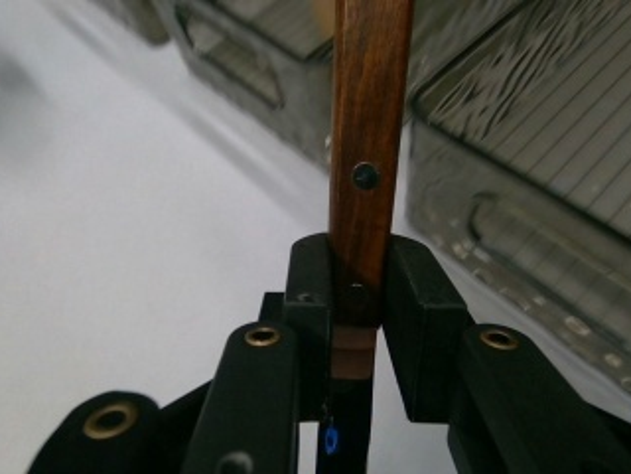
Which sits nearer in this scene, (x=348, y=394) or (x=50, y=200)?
(x=348, y=394)

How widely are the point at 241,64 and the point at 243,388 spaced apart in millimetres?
187

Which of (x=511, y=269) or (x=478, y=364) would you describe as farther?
(x=511, y=269)

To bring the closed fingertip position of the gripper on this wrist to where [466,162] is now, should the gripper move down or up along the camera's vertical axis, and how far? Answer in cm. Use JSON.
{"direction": "up", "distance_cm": 3.0}

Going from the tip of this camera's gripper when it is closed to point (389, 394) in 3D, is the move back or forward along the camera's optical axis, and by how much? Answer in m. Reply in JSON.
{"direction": "forward", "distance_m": 0.060}

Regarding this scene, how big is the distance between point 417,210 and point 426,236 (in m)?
0.017

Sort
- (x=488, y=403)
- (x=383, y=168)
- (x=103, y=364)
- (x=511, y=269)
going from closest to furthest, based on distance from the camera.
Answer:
(x=488, y=403), (x=383, y=168), (x=511, y=269), (x=103, y=364)

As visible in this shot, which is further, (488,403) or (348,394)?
(348,394)

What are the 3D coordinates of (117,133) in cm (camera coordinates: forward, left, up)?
(27.1, 12.6, 6.6)

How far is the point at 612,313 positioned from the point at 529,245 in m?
0.033

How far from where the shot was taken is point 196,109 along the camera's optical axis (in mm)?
267

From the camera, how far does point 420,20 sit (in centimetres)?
18.2

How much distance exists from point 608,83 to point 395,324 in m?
0.220

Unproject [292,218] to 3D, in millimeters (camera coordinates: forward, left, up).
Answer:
(218, 12, 10)

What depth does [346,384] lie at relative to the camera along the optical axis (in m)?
0.091

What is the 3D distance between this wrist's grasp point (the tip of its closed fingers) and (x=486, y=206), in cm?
6.3

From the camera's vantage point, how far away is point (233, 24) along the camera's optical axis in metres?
0.185

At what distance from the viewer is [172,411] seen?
0.064 m

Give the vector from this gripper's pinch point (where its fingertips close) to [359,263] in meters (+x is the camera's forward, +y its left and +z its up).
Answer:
(-0.027, -0.001, 0.001)

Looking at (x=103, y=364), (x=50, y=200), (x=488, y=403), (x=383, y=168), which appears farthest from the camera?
(x=50, y=200)

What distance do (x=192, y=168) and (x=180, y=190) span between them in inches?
0.60

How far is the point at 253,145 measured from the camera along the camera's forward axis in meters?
0.246

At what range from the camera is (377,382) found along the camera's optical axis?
0.175 metres

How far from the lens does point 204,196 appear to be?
235mm

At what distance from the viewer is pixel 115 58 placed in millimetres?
308

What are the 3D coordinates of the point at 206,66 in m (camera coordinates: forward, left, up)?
(0.247, 0.063, 0.099)
